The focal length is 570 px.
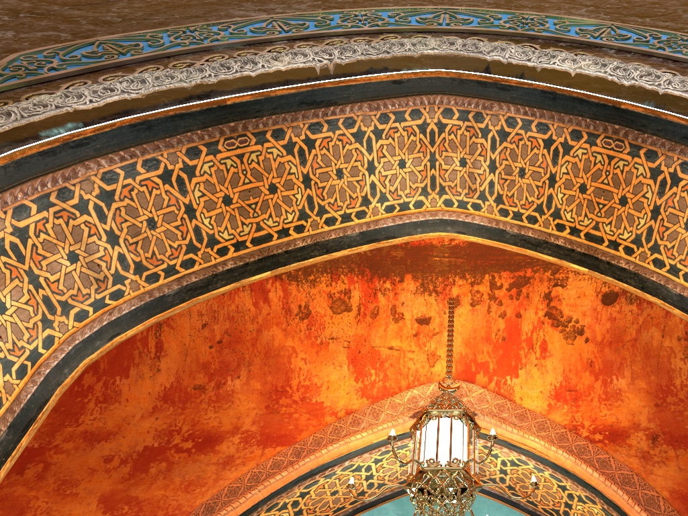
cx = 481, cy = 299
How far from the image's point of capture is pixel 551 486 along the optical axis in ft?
17.4

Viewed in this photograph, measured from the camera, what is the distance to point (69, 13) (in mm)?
3887

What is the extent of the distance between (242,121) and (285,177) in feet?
1.30

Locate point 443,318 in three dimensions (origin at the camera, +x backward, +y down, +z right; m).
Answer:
(-5.50, 0.18, -0.36)

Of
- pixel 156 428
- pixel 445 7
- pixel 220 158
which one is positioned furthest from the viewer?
pixel 156 428

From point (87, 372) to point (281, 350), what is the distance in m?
1.79

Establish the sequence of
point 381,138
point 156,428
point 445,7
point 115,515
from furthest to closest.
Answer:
point 156,428 → point 115,515 → point 445,7 → point 381,138

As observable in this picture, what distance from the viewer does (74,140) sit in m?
2.55

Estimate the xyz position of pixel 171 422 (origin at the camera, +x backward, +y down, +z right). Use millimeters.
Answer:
(-5190, 1118, -2795)

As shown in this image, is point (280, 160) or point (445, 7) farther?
point (445, 7)

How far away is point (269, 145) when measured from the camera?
3123 millimetres

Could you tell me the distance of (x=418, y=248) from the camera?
4976 millimetres

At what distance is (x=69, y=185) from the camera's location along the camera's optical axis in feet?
8.58

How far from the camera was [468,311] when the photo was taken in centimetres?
549

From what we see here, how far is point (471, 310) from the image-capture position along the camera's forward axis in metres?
5.49

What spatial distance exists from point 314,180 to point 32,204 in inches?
52.7

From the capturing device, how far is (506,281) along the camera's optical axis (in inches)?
211

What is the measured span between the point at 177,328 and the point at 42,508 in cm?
174

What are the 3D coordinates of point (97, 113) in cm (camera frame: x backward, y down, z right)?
(-268, -87, -182)

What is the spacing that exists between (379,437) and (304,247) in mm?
2208

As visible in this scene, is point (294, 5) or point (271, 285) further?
point (271, 285)

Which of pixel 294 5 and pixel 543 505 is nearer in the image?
pixel 294 5

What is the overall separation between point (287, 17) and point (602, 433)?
13.9 feet
